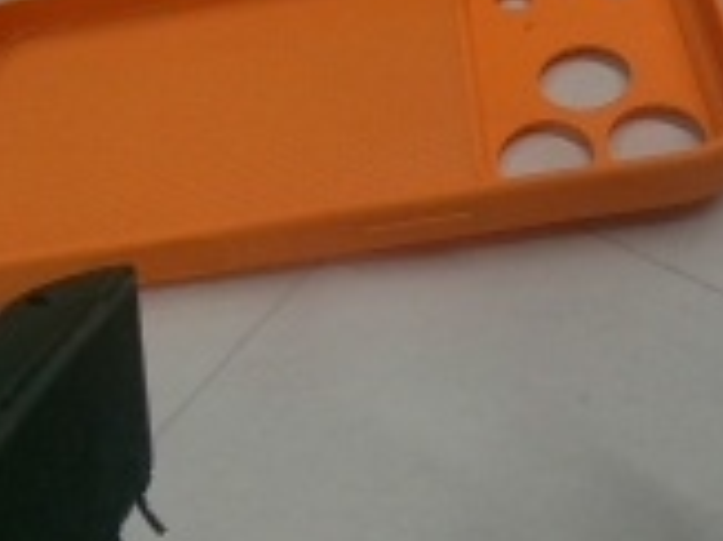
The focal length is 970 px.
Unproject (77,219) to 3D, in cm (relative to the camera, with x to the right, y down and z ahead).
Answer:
(-5.2, -0.9, 18.1)

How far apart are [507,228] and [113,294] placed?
0.270ft

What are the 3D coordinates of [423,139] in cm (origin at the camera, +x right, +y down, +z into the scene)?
(1.2, -2.4, 17.5)

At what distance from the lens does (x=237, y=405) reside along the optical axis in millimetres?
154

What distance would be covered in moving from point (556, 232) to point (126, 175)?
0.082m

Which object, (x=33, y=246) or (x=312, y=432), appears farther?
(x=33, y=246)

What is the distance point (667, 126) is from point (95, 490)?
0.398ft

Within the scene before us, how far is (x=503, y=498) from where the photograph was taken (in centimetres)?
13.6

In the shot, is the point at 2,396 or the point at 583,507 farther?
the point at 583,507

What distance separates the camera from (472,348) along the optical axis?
151mm

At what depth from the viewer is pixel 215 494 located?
0.477ft

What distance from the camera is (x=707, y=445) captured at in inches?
5.30

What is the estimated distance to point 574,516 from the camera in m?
0.133

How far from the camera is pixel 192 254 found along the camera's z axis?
0.165 metres

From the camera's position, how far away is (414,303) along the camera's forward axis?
0.518 ft

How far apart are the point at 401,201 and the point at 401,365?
1.04 inches

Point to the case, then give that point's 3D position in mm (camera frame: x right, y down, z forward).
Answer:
(330, 113), at (-5, -30, 183)

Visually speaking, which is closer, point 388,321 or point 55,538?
point 55,538
